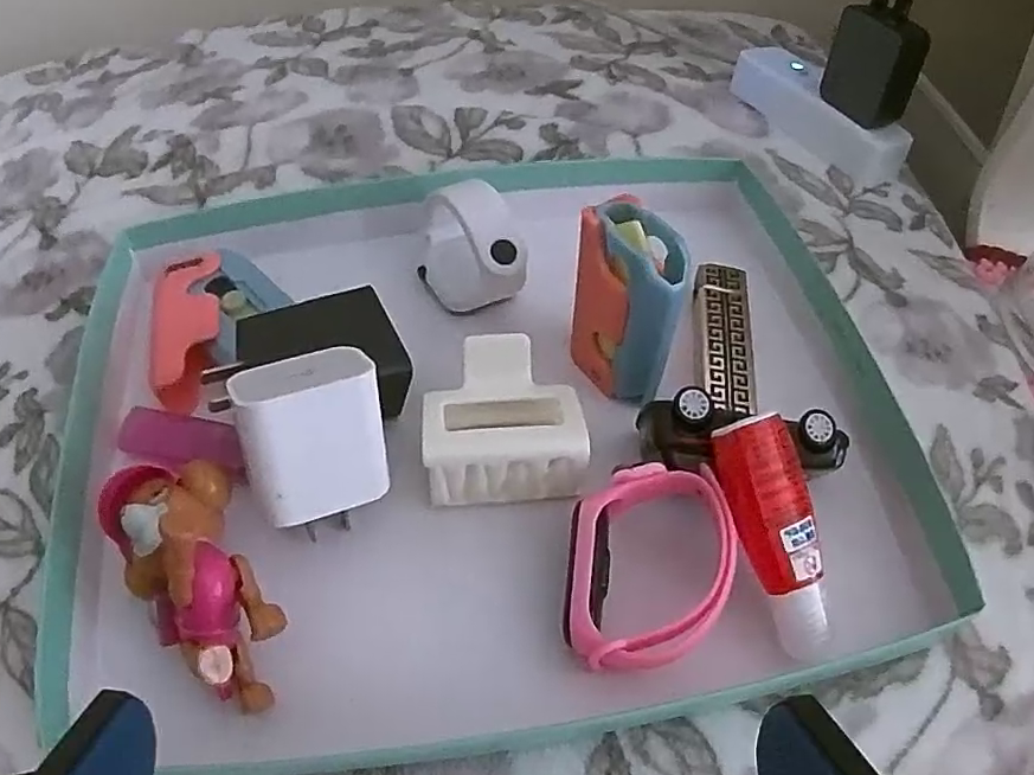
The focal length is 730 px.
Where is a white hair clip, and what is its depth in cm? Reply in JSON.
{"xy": [503, 437], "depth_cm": 22.3}
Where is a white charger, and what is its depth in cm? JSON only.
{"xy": [314, 437], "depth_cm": 20.7}
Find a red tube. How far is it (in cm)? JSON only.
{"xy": [776, 520], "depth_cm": 19.9}
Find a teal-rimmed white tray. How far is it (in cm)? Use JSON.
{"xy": [919, 485], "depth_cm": 22.0}
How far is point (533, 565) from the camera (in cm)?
23.4
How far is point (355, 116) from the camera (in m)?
0.38
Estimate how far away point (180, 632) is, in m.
0.20
